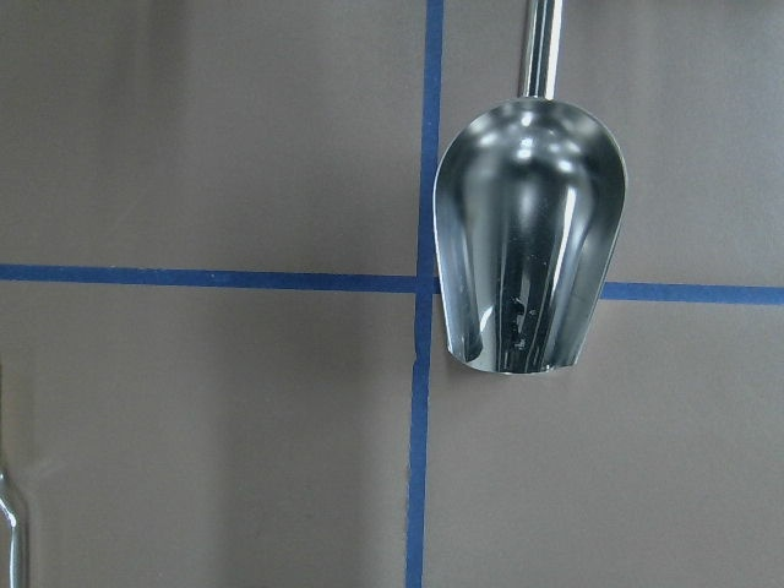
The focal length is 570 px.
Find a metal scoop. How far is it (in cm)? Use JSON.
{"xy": [529, 190], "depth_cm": 29.4}
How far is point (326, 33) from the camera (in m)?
0.337
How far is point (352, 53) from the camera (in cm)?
33.6
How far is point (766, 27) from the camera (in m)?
0.321
